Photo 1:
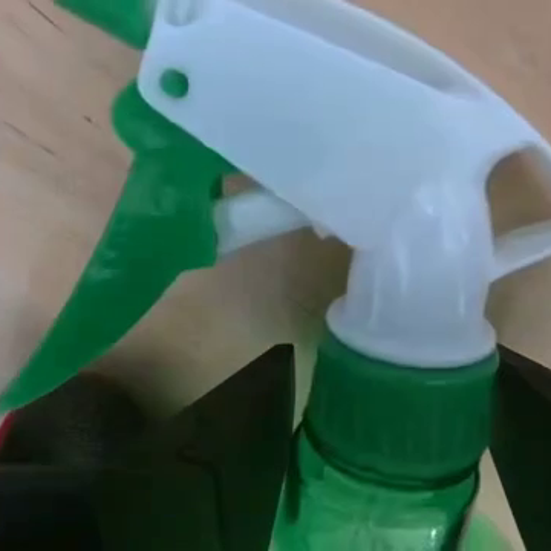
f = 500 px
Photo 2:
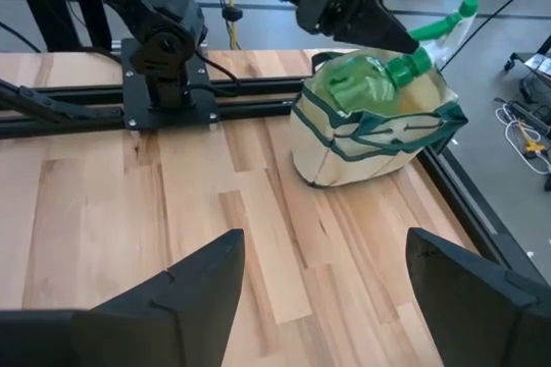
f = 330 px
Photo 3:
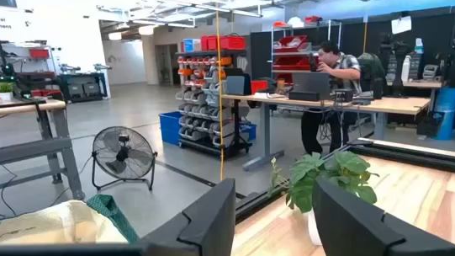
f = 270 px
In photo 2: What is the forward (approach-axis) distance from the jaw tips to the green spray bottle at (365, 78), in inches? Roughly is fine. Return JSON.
{"estimate_in": 12}
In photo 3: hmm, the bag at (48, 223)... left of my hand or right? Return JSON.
{"estimate": "left"}
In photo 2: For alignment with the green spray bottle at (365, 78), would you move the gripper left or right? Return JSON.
{"estimate": "right"}
